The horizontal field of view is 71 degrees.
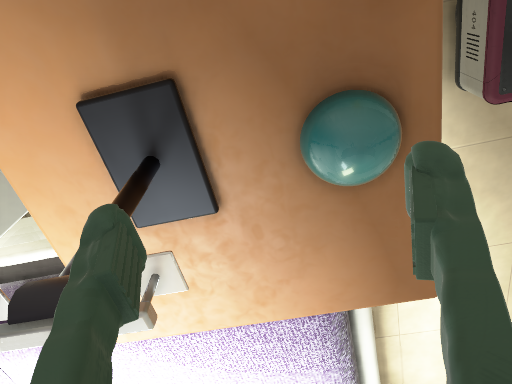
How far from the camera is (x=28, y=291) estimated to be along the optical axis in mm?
231

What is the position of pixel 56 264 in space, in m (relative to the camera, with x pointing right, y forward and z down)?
(-0.632, 1.130, 0.230)

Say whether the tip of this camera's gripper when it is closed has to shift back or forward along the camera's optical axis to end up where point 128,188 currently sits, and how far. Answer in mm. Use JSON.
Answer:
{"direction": "forward", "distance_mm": 226}

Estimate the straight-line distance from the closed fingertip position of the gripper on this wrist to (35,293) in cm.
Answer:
18.1

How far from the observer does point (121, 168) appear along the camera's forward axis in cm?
44.0

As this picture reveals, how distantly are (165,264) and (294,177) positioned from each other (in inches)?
9.99

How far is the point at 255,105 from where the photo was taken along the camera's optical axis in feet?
1.351

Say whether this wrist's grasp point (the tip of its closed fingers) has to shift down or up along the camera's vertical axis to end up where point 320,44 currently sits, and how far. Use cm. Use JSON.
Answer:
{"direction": "up", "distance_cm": 16.1}

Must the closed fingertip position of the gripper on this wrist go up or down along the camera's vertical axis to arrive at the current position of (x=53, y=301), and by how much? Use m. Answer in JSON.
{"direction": "down", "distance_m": 0.063}

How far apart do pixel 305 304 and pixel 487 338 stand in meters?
0.533

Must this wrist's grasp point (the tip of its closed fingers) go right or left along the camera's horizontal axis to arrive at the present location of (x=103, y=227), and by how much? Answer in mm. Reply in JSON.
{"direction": "left", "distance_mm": 56}

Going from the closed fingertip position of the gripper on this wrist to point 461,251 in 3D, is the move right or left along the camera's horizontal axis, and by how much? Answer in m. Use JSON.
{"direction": "right", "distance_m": 0.043}

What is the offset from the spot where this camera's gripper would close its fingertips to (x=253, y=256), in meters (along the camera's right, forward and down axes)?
(-0.007, 0.388, 0.089)

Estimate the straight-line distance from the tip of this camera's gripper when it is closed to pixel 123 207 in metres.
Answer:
0.236

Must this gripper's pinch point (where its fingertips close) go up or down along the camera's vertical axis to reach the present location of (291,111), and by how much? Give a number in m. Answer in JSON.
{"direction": "up", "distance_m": 0.099}

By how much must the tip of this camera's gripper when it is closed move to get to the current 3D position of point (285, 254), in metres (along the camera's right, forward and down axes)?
(0.040, 0.385, 0.086)

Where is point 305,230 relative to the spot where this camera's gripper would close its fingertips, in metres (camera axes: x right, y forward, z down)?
(0.066, 0.362, 0.048)

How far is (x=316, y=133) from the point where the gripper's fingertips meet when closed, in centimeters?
28.0

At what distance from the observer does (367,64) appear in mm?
386

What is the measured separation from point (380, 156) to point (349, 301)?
273 millimetres
